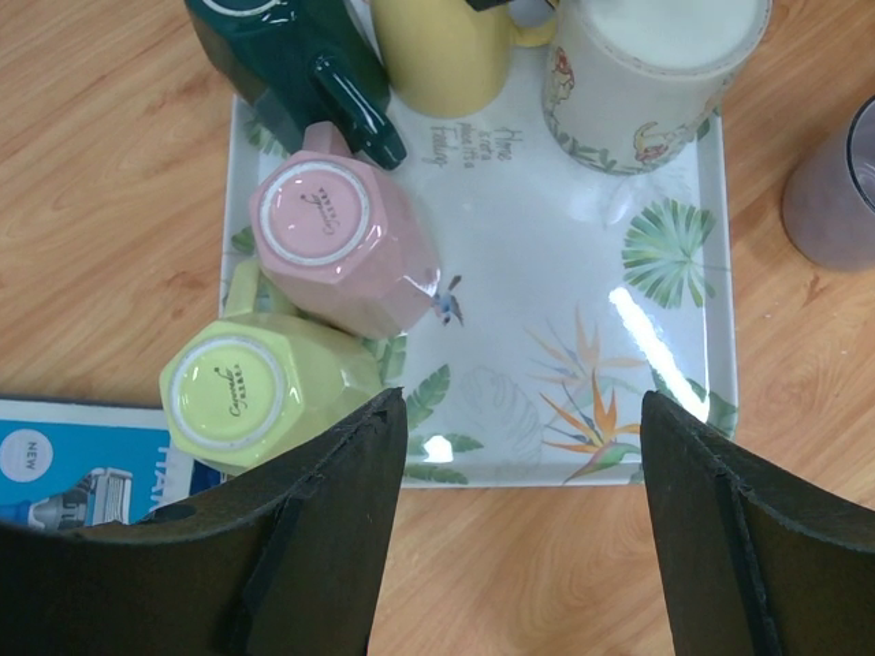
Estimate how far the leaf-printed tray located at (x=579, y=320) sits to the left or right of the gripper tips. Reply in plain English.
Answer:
About 3.3 centimeters right, I think.
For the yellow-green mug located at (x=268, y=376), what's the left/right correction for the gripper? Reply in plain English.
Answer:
Best guess: 10.7 centimeters left.
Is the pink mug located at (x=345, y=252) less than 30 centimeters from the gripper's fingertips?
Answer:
yes
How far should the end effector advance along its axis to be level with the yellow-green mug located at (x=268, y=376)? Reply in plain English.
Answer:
About 6.0 centimeters along the axis.
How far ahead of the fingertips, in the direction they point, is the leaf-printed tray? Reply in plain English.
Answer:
Close to 15.8 centimeters.
